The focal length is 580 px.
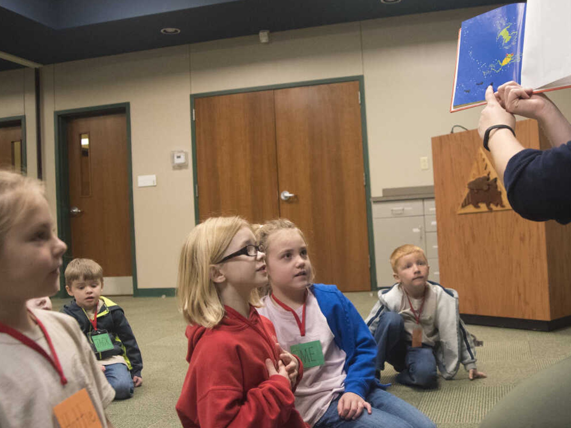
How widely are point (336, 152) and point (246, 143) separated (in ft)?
3.20

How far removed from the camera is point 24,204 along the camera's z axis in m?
0.95

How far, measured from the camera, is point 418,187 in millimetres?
5304

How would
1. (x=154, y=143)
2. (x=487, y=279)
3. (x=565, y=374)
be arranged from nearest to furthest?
(x=565, y=374) < (x=487, y=279) < (x=154, y=143)

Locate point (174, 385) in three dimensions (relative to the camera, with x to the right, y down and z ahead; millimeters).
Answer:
(-536, 848, 2974)

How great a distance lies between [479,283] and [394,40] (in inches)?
115

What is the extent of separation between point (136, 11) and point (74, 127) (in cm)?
203

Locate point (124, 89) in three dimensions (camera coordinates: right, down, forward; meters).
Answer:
(-1.77, -1.39, 6.60)

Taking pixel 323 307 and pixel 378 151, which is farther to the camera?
pixel 378 151

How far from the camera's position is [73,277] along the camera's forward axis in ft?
9.44

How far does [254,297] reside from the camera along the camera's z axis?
5.28 ft

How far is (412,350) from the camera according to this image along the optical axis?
102 inches

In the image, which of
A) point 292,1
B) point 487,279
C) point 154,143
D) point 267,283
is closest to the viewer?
point 267,283

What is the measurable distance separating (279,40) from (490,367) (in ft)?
14.1

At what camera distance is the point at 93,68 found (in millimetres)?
6733

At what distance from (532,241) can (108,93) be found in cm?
503

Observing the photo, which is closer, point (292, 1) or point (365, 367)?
point (365, 367)

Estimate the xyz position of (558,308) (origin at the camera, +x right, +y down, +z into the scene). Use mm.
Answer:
(1670, 581, 3386)

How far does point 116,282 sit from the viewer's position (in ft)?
22.3

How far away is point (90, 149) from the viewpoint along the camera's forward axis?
22.6ft

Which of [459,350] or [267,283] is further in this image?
[459,350]

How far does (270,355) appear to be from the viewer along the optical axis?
4.81 ft

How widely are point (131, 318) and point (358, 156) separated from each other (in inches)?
101
